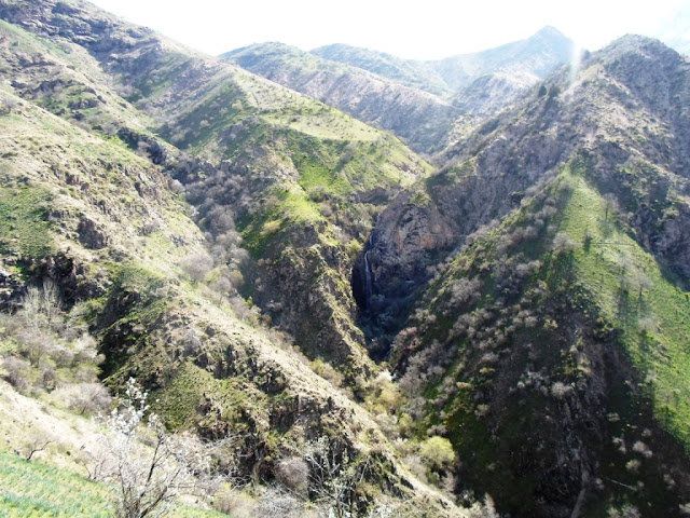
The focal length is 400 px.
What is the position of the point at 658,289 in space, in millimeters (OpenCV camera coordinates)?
(55281, 5423, 69875)

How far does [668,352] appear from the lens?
201 feet

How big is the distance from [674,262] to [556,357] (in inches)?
1393

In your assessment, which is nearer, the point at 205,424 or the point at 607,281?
the point at 205,424

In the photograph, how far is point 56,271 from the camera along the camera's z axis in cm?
5881

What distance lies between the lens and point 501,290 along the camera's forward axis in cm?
7950

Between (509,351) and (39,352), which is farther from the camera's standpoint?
(509,351)

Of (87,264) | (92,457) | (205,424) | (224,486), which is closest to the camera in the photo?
(92,457)

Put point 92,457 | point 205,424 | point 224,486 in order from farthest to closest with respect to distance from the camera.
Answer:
point 205,424, point 224,486, point 92,457

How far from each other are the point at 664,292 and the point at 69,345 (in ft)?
312

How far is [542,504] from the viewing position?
55625mm

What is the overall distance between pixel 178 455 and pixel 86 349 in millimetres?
41157

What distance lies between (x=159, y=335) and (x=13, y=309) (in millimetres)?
19011

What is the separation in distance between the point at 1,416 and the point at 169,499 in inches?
869

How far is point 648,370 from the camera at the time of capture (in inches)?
2340

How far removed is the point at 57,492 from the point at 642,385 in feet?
231

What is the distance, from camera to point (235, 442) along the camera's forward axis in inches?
1900

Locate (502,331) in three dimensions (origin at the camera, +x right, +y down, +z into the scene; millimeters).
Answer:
(29275, 13488, 73375)

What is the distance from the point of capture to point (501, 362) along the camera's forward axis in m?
69.6

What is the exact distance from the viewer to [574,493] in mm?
54938

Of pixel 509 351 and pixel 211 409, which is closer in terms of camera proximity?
pixel 211 409

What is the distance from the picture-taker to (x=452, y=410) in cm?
6806

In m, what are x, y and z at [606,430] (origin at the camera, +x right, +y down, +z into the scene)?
(38.14, 24.93, 57.75)
